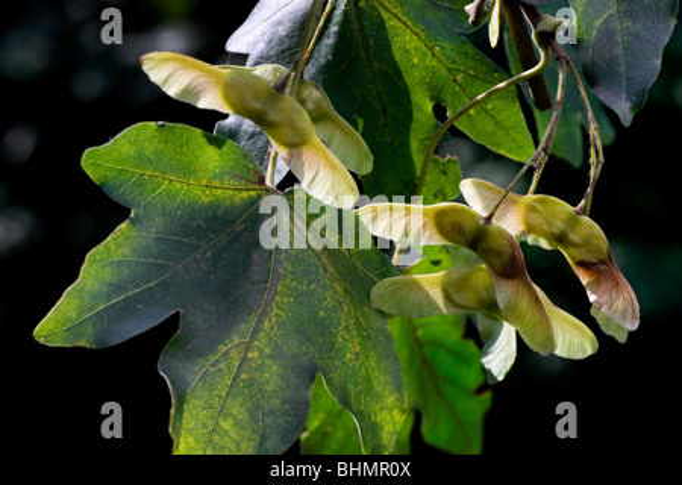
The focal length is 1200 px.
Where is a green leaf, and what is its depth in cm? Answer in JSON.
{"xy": [229, 296], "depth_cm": 24.8}
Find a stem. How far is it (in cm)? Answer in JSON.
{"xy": [543, 143], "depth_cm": 24.6}
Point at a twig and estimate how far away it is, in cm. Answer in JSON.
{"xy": [478, 102], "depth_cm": 25.8}
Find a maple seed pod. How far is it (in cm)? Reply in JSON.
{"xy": [259, 112], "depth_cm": 22.9}
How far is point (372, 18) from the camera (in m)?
0.281
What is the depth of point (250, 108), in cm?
22.9
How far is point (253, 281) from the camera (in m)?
0.249
